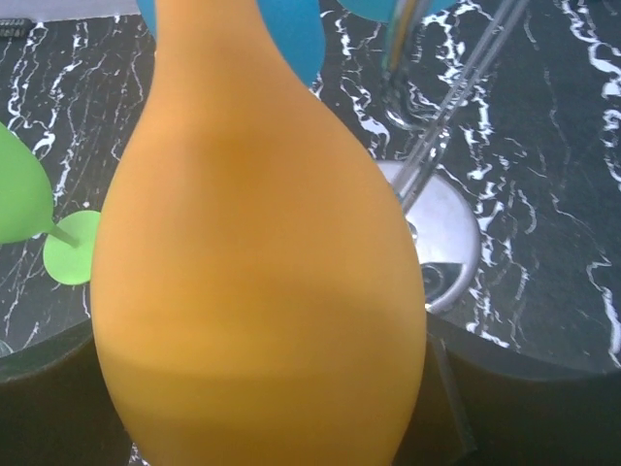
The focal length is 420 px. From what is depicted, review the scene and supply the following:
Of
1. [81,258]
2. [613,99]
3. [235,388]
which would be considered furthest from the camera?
[613,99]

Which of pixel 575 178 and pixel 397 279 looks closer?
pixel 397 279

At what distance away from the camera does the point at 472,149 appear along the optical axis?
395mm

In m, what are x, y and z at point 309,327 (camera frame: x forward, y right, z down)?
(0.067, 0.000, 0.015)

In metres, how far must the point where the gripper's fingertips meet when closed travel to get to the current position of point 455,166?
0.295

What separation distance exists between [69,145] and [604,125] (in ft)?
1.693

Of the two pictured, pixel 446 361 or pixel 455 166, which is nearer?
pixel 446 361

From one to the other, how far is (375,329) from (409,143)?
353 millimetres

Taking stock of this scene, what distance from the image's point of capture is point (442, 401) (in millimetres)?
84

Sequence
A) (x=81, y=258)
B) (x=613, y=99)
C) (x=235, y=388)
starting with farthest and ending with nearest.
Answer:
(x=613, y=99), (x=81, y=258), (x=235, y=388)

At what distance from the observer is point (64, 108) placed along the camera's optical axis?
44.5 cm

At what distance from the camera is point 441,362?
0.086 meters

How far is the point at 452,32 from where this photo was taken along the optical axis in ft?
1.468

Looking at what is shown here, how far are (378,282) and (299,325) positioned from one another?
1.6 centimetres

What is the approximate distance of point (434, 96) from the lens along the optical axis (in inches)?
16.51

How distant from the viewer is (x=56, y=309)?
1.174 feet

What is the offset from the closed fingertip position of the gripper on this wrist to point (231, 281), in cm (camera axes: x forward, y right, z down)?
(-8.3, 1.0, -1.2)

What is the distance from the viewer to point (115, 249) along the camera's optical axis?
7.1cm

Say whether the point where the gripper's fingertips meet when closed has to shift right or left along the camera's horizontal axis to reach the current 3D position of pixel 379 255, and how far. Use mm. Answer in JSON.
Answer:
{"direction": "right", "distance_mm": 34}

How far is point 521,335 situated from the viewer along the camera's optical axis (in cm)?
33.2

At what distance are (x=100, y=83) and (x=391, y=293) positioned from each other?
0.489 meters

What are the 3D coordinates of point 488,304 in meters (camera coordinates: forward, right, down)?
(0.342, 0.138, 0.056)

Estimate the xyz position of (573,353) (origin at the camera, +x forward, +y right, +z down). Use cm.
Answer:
(32.6, 19.3, 8.9)

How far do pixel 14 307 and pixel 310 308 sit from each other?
1.330 feet

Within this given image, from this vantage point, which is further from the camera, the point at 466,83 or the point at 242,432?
the point at 466,83

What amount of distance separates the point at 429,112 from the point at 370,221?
1.222ft

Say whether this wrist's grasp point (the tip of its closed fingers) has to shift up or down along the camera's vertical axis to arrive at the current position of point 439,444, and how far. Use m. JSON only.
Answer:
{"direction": "down", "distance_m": 0.023}
